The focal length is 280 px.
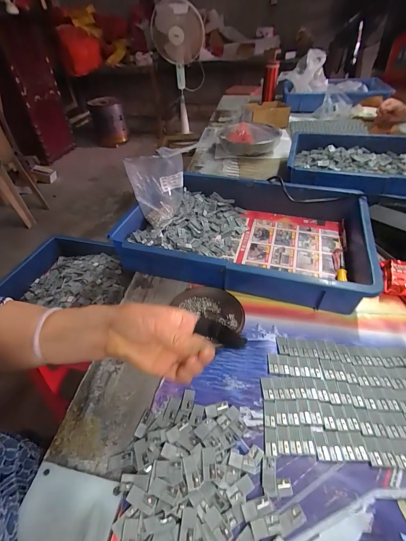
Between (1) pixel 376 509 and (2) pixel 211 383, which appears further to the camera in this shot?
(2) pixel 211 383

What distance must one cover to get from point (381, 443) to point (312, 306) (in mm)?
190

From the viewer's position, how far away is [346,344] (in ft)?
1.29

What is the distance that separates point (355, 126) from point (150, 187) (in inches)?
39.20

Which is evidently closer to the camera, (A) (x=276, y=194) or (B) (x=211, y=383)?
(B) (x=211, y=383)

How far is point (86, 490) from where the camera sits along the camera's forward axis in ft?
0.92

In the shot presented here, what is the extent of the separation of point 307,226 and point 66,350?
1.704ft

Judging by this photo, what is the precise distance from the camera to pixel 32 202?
222.9 cm

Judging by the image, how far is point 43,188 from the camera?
95.07 inches

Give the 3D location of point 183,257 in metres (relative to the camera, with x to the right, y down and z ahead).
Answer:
(-0.031, -0.021, 0.436)

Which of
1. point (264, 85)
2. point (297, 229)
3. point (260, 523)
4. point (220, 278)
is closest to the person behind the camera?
point (260, 523)

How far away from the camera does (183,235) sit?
543mm

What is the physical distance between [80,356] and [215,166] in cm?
74.8

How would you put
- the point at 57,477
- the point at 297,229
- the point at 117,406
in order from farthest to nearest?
the point at 297,229
the point at 117,406
the point at 57,477

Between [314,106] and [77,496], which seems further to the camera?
[314,106]

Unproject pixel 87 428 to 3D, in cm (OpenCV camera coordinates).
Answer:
(-13.6, 18.6, 32.7)

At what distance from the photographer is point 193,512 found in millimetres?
262

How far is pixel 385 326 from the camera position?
0.42m

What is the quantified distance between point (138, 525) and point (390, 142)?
1.01 m

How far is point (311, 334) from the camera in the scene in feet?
1.34

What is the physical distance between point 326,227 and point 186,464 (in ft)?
1.68

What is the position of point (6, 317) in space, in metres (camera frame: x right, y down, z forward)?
(-0.234, 0.056, 0.332)

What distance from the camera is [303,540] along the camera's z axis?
9.98 inches
